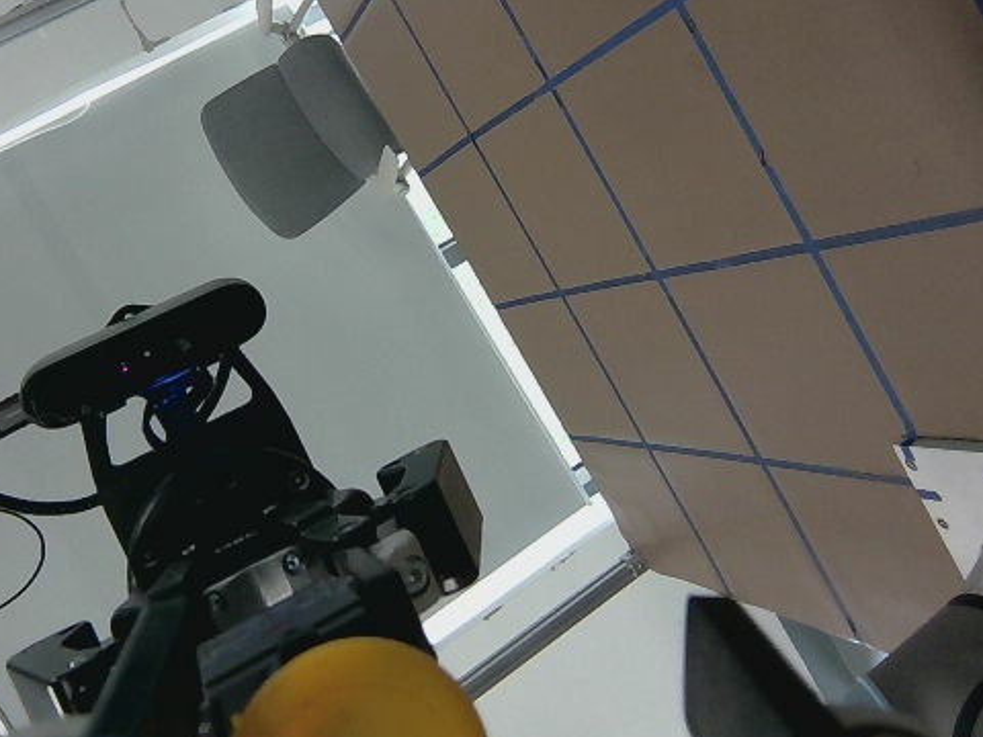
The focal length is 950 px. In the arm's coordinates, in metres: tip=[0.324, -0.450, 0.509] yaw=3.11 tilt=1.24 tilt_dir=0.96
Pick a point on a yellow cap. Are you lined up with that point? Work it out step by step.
Yellow cap: at (363, 711)
Where the gripper would land if it went straight down: (434, 635)
Error right in the picture ≈ 0.005 m (as if seen from straight overhead; perspective puts the point's pixel left of the landing spot)
Error up in the picture ≈ 0.008 m (as if seen from straight overhead; perspective puts the point's pixel below the landing spot)
Picture right, in the arm's axes = (cos(yaw), sin(yaw)) = (cos(3.11), sin(3.11)) = (-1.000, 0.032)
Picture up, in the arm's axes = (-sin(yaw), cos(yaw)) = (-0.032, -1.000)
Move = error right × picture right + error up × picture up = 0.005 × (-1.000, 0.032) + 0.008 × (-0.032, -1.000) = (-0.005, -0.008) m
Target = tip + move = (0.324, -0.450) + (-0.005, -0.008) = (0.319, -0.458) m
Distance to move = √((-0.005)² + (-0.008)²) = 0.009 m
Lined up (within 0.02 m)? 0.009 < 0.02, so yes
